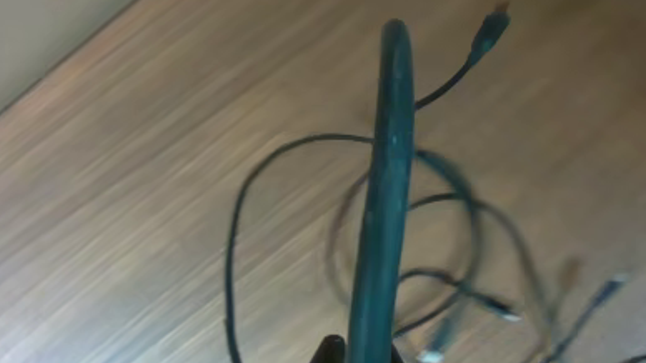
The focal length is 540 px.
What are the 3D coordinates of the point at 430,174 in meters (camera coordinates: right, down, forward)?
(0.083, -0.006, 0.409)

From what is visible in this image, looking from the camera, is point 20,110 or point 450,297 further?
point 20,110

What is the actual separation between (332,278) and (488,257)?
0.117 meters

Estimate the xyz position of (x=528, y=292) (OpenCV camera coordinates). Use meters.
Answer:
(0.149, 0.080, 0.382)

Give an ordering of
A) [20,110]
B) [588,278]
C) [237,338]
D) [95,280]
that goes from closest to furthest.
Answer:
[588,278], [237,338], [95,280], [20,110]

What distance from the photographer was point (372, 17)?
441 mm

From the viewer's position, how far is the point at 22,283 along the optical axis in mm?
449

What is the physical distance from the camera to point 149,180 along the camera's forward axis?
0.447m

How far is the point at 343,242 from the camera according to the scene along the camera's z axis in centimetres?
41.1

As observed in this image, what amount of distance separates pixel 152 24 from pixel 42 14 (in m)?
0.083

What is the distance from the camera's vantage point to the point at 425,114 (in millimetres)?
418

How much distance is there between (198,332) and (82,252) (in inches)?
4.60

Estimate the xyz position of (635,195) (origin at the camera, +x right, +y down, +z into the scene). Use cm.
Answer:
(23.0, 1.1, 38.1)

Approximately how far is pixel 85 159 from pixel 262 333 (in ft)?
0.679

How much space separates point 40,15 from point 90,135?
0.334 ft

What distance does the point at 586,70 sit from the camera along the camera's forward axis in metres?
0.403

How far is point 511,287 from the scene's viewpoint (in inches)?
15.15

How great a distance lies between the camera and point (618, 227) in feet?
1.244

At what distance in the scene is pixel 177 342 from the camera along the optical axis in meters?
0.419

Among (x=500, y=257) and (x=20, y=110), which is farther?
(x=20, y=110)

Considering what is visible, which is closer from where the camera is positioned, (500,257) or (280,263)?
(500,257)

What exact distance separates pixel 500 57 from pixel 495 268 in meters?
0.165

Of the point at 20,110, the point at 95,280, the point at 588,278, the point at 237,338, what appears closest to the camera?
the point at 588,278
